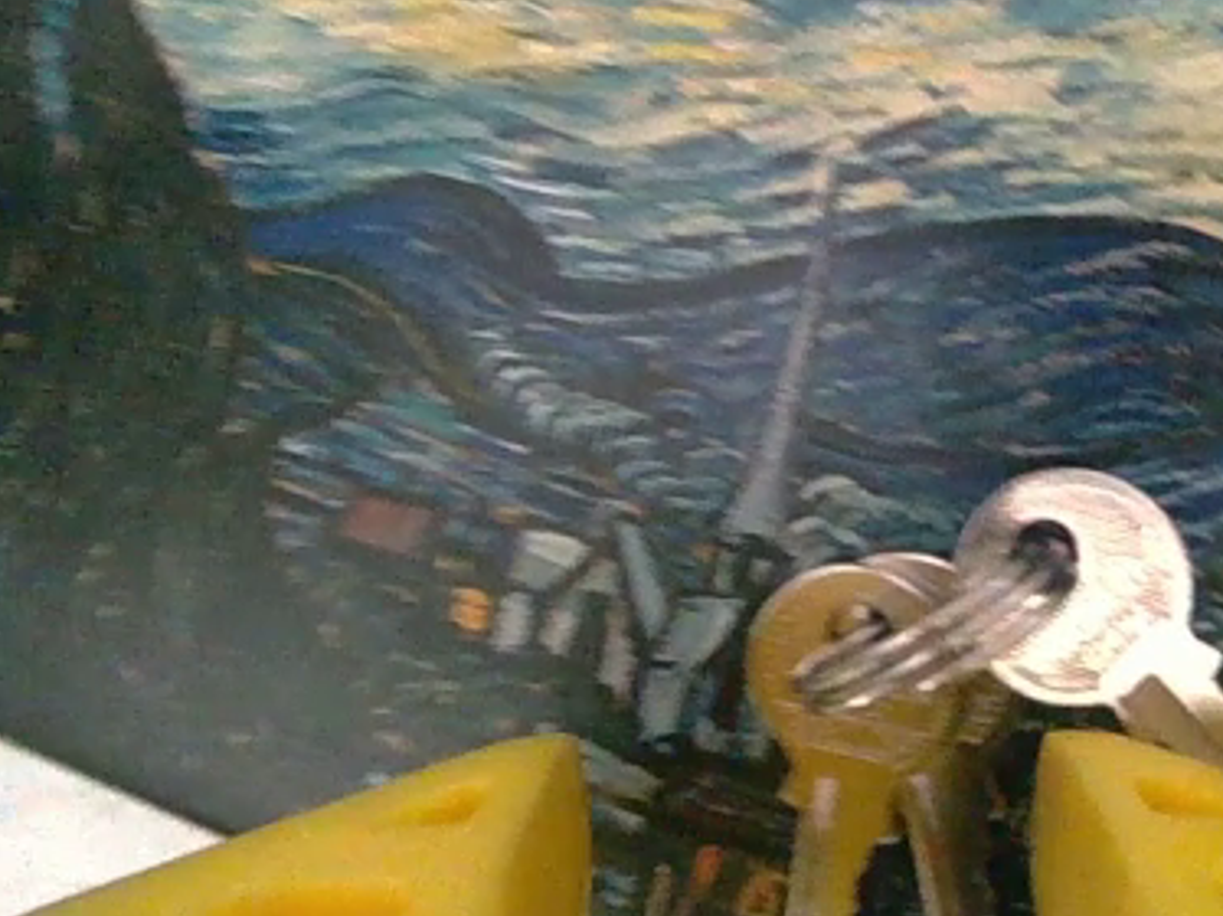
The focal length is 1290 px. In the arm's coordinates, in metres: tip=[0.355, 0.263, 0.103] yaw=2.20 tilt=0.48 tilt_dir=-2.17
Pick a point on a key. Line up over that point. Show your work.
Key: pixel (1116, 642)
Going straight down, the gripper lands at: (814, 786)
Offset right in the image ≈ 0.022 m
Offset up in the image ≈ 0.012 m
Image right, in the arm's axes = (cos(yaw), sin(yaw)) = (cos(2.20), sin(2.20)) = (-0.589, 0.808)
Image up, in the arm's axes = (-sin(yaw), cos(yaw)) = (-0.808, -0.589)
Move = offset right × image right + offset up × image up = 0.022 × (-0.589, 0.808) + 0.012 × (-0.808, -0.589) = (-0.023, 0.011) m
Target = tip + move = (0.355, 0.263) + (-0.023, 0.011) = (0.332, 0.274) m
Distance to move = √((-0.023)² + 0.011²) = 0.025 m
Lined up before the move (within 0.02 m)? 0.025 ≥ 0.02, so no
